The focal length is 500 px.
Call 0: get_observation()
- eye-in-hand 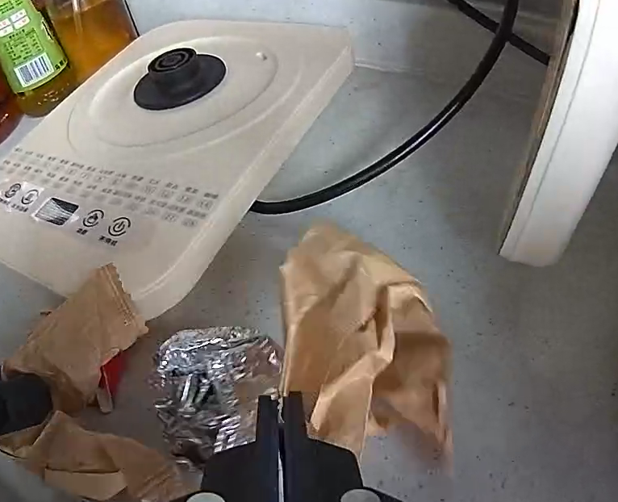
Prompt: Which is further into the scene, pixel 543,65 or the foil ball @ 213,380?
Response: pixel 543,65

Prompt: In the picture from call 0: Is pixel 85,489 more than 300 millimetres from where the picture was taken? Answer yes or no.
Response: no

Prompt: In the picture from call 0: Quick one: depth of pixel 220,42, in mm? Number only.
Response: 299

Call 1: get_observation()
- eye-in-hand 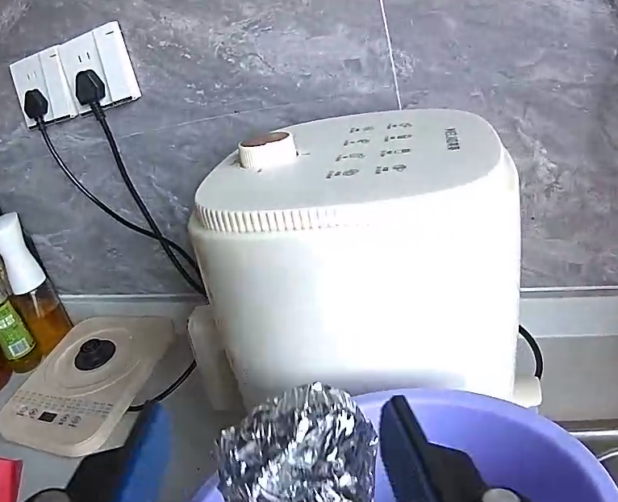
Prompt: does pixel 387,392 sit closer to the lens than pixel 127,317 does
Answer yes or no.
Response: yes

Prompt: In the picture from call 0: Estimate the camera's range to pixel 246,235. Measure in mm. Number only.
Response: 224

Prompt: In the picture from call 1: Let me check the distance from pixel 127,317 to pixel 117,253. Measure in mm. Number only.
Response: 89

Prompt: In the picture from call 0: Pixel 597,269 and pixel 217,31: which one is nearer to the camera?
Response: pixel 597,269

